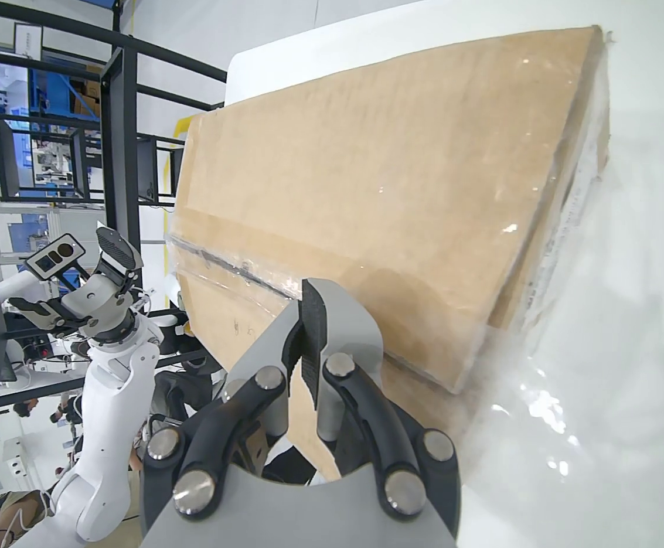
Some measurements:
What margin of depth does point x=378, y=49 have over point x=583, y=140?
(A) 22.0 centimeters
(B) 11.0 centimeters
(A) 22.0 centimeters

What margin of depth does point x=224, y=255 have over point x=552, y=94?
(A) 13.6 centimeters
(B) 26.9 centimeters
(C) 53.3 centimeters
(D) 6.9 centimeters
(A) 13.6 centimeters

Report the depth value at point x=454, y=274.
(A) 10.9 centimeters
(B) 17.8 centimeters
(C) 29.3 centimeters
(A) 10.9 centimeters

How far into the scene is point x=436, y=284, counting from the camera?
(A) 18.7 centimeters
(B) 4.1 centimeters
(C) 6.8 centimeters
(D) 11.3 centimeters
(D) 11.3 centimeters

